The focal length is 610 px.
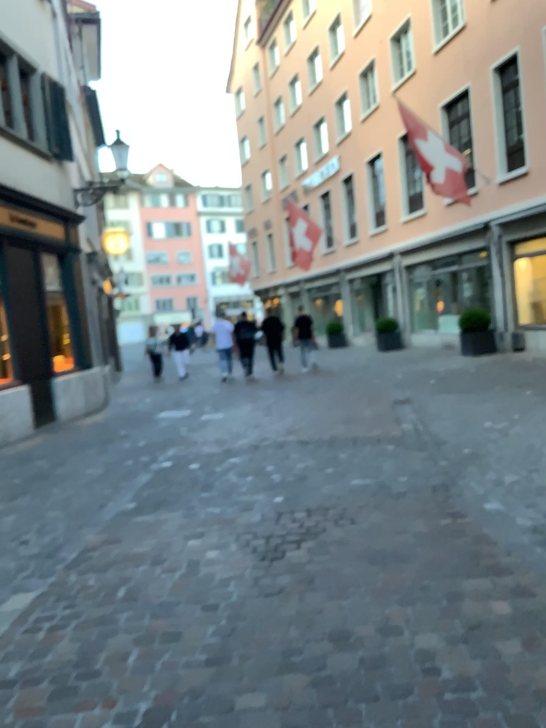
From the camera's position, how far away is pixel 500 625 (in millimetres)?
2441

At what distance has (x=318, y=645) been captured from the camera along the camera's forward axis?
2387 mm

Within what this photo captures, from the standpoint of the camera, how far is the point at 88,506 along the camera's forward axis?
15.5 ft

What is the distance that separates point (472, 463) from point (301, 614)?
2.51m

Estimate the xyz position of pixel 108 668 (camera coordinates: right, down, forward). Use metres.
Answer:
(-0.64, 1.21, 2.38)

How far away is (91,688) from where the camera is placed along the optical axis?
2262mm

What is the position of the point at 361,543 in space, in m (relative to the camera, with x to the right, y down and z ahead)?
(0.50, 1.05, 3.44)

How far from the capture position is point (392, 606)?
266 cm

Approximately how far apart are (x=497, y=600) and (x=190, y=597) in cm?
140

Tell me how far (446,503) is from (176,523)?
1.78 meters

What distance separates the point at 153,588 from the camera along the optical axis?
10.1ft

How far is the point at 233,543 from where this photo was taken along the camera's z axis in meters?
3.61

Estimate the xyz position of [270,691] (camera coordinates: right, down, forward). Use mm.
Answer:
(-6, 1164, 2129)

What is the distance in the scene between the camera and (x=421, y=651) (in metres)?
2.29

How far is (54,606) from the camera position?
3039mm
